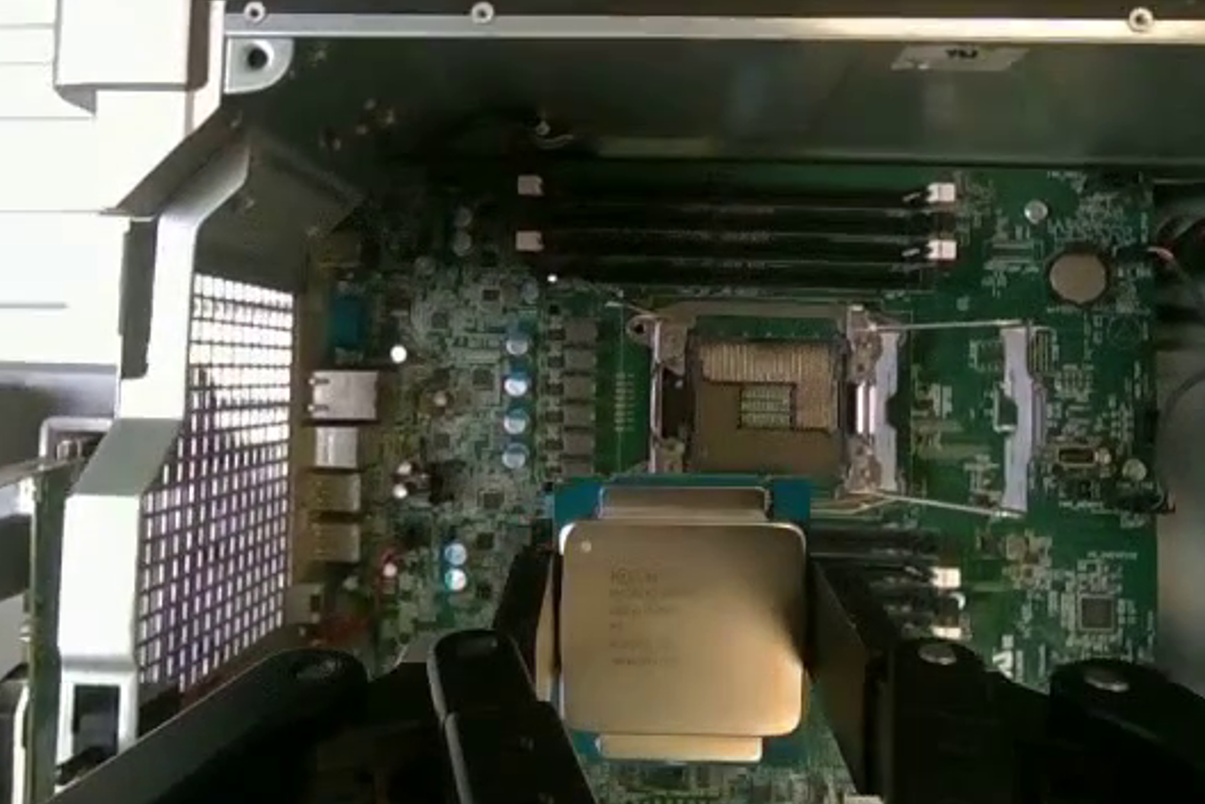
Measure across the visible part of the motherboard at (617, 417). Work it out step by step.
Actual size ≈ 30.6 cm
Edge pixels: (311, 410), (1153, 431)
Size in the image = √((1153 − 311)² + (431 − 410)²) = 842 px
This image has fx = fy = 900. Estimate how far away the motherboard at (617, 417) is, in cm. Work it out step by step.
Distance from the camera = focal length × actual size ÷ size in the image = 900 × 30.6 ÷ 842 = 32.7 cm
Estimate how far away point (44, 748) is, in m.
0.282
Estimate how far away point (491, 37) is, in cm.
19.5
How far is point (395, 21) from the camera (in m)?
0.196
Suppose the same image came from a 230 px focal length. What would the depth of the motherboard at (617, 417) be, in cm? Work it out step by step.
Distance from the camera = focal length × actual size ÷ size in the image = 230 × 30.6 ÷ 842 = 8.4 cm
